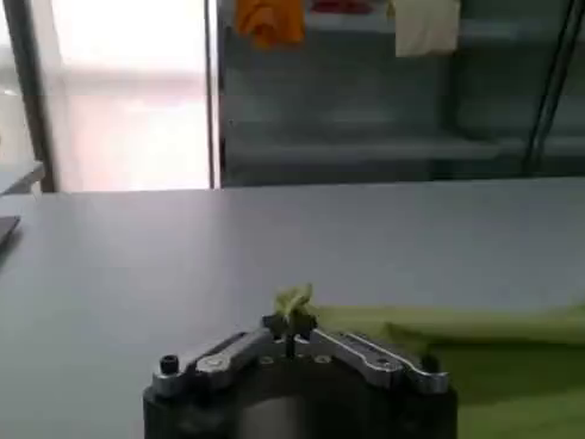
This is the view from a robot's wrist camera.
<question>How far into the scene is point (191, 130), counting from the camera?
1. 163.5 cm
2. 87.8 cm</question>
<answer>1. 163.5 cm</answer>
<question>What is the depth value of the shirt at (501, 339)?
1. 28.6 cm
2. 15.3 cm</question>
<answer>1. 28.6 cm</answer>
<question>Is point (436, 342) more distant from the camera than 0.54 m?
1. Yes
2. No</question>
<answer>2. No</answer>
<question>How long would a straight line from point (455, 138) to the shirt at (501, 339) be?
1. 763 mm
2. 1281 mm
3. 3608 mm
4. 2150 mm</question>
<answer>2. 1281 mm</answer>
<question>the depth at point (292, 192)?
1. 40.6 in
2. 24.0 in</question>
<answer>2. 24.0 in</answer>
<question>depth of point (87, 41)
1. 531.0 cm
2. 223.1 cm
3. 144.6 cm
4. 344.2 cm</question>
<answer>3. 144.6 cm</answer>
